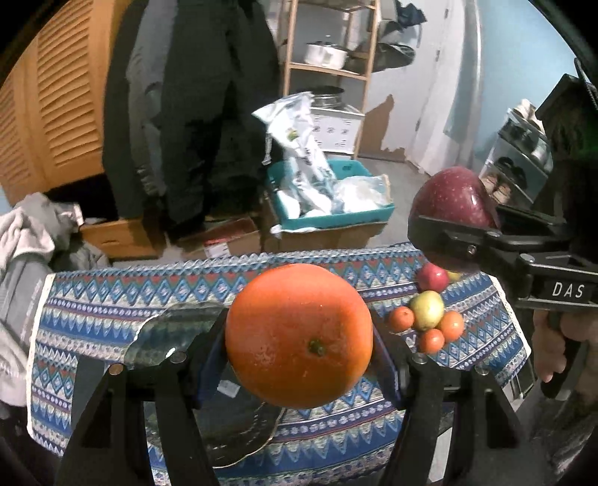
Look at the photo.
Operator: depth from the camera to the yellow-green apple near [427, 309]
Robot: ~0.349 m.
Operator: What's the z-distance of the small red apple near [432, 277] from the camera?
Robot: ~0.392 m.
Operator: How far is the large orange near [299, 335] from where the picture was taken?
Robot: ~0.074 m.
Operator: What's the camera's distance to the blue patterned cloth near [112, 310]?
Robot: ~0.308 m.
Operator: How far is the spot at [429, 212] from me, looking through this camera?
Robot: ~0.106 m.
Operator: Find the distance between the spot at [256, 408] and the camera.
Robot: ~0.260 m.
